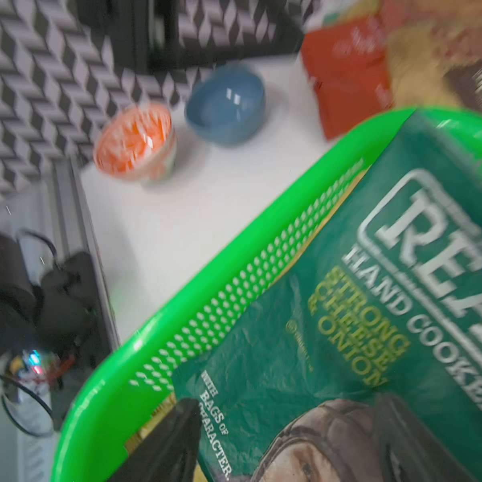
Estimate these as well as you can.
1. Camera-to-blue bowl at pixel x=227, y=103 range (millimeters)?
407
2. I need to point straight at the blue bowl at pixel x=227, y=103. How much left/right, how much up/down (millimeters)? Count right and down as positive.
[-70, -94]
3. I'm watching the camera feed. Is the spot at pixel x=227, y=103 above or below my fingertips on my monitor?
above
